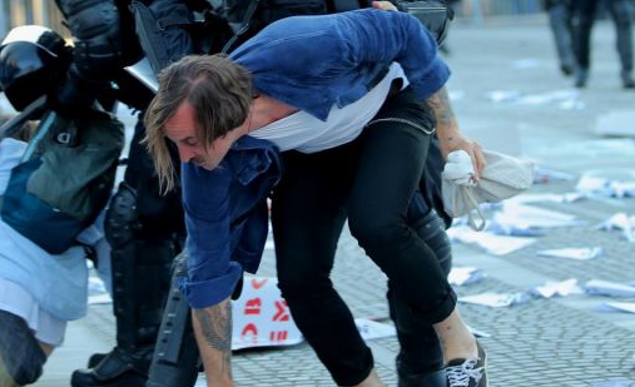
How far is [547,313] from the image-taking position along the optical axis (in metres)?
7.02

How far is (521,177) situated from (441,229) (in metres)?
0.29

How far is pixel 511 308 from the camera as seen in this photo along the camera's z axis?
7159mm

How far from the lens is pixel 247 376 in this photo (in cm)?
622

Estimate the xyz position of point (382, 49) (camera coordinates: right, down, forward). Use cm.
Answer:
(18, -39, 496)

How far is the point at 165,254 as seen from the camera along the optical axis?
6.12 m

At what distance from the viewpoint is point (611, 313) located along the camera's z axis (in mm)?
6942

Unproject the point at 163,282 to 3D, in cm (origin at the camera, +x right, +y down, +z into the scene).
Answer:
(-52, 30, 613)

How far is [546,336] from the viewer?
21.7ft

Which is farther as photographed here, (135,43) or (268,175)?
(135,43)

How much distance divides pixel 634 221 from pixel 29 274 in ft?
12.9

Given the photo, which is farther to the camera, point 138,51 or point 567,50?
point 567,50

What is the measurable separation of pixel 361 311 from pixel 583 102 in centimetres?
771

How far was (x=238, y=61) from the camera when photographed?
4.80 metres

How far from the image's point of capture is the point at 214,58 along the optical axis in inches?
183

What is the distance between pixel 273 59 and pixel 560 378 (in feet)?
5.82

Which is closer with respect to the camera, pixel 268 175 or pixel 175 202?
pixel 268 175

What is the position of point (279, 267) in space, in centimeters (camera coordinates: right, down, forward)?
(-11, 21, 522)

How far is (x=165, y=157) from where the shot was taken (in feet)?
15.5

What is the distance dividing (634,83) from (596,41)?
5.28m

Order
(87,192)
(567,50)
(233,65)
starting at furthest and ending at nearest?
(567,50) → (87,192) → (233,65)

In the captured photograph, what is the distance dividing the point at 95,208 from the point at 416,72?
146cm

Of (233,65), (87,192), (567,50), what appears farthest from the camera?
(567,50)
